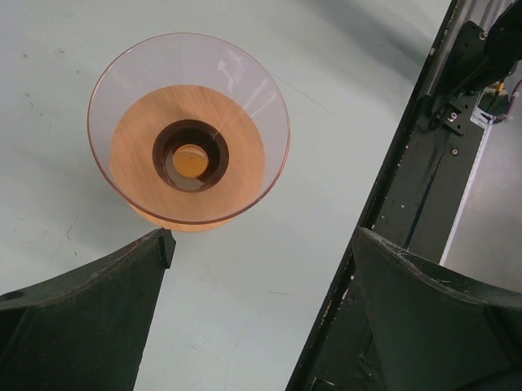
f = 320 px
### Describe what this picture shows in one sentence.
A clear, cone-shaped object with a round wooden base sits on a pale tabletop, with a gripper's two dark fingers at the bottom and black equipment along the right.

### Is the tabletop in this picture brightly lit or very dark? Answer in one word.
Bright

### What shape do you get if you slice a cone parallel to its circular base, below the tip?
A circle

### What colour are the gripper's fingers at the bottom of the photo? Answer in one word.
Black

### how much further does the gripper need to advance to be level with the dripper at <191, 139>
around 12.6cm

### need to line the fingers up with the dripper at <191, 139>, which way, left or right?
left

